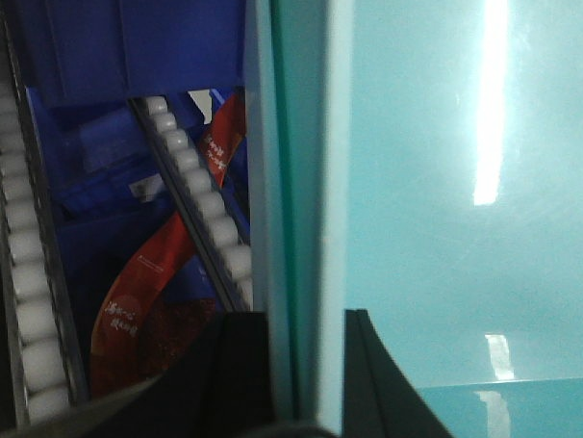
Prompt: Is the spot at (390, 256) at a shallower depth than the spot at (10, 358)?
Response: Yes

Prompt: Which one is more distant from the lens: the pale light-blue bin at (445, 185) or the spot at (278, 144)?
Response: The pale light-blue bin at (445, 185)

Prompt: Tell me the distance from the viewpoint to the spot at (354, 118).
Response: 16.8 centimeters

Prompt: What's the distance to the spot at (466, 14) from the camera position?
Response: 16.2 centimeters

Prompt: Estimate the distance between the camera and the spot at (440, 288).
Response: 19.4 centimeters

